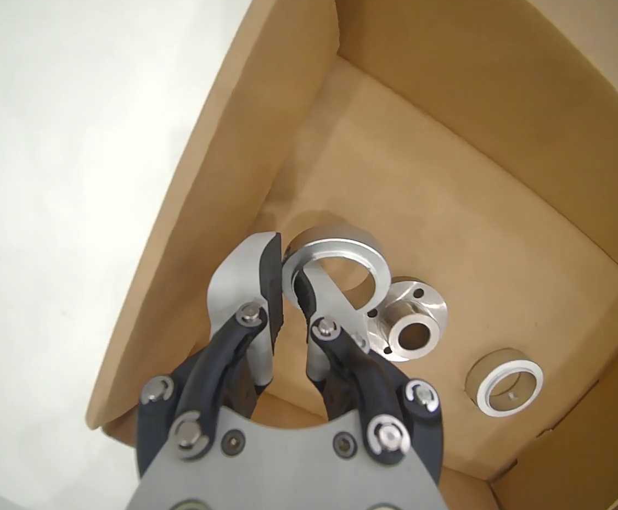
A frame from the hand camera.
Say the depth of the point at (291, 110). (Unit: centimeters) Round it.
12 cm
Say the depth of the point at (91, 105). (Unit: centimeters) Round it.
13 cm
Say the depth of the point at (561, 343). (Unit: centimeters) Round it.
19 cm
Say the depth of the point at (290, 410). (Unit: centimeters) Round it.
18 cm
Say the depth of the point at (80, 298). (Unit: centimeters) Round it.
16 cm
Say the depth of the point at (478, 251). (Unit: centimeters) Round it.
16 cm
What's the straight distance from the point at (80, 298) over to the point at (478, 251) (centimeters)? Round it.
26 cm
How far away does the point at (256, 149) sit from the point where this was shot (centimeters)? Round it.
10 cm
